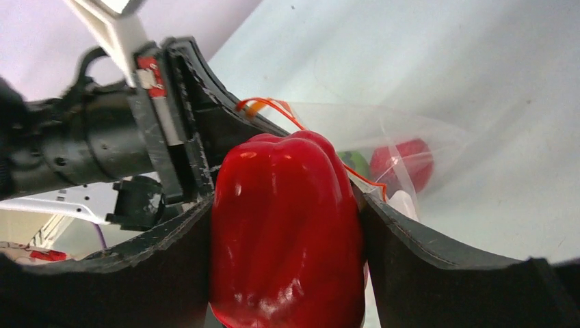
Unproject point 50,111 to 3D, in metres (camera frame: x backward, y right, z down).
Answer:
(-0.168, -0.139, -0.031)

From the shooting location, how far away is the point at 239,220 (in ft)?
0.35

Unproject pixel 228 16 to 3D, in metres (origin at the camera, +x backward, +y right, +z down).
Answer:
(-0.685, -0.149, -0.349)

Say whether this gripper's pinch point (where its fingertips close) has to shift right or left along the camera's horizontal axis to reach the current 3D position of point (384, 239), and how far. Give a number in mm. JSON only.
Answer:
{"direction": "right", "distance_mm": 34}

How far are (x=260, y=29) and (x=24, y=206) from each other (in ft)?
1.65

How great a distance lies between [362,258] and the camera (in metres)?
0.12

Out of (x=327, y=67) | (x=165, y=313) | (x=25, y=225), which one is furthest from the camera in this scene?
(x=25, y=225)

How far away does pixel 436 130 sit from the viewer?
393 mm

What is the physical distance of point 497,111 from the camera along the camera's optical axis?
36.5 cm

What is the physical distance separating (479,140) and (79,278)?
0.42m

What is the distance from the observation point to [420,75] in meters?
0.43

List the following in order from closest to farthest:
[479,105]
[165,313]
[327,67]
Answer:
[165,313] → [479,105] → [327,67]

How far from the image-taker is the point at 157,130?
16.0 cm

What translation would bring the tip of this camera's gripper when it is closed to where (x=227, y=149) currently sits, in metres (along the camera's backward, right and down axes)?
(-0.046, -0.043, -0.028)

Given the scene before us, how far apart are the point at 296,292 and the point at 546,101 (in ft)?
1.32

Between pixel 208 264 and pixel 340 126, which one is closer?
pixel 208 264

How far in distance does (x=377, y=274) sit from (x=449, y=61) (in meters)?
0.40

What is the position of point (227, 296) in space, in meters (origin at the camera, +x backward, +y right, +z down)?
(-0.103, -0.023, 0.046)

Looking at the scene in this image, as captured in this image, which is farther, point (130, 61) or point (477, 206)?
point (477, 206)

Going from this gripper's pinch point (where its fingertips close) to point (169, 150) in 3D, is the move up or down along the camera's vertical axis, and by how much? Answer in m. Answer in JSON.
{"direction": "up", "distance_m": 0.025}

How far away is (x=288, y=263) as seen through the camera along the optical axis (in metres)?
0.10

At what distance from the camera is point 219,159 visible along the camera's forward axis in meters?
0.20

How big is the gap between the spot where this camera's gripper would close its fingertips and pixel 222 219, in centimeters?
4.6

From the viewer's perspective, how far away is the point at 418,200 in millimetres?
381

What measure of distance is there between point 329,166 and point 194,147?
0.311ft

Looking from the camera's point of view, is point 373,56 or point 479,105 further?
point 373,56

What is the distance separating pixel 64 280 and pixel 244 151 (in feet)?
0.24
